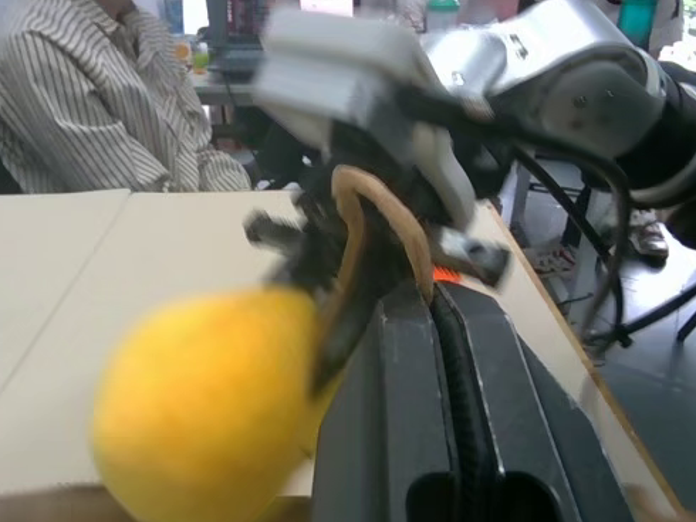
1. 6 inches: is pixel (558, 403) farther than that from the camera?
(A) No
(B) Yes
(A)
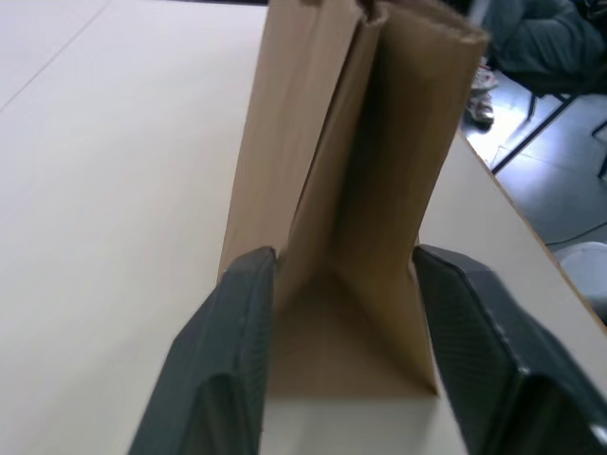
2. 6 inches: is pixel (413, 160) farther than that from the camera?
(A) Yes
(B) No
(B)
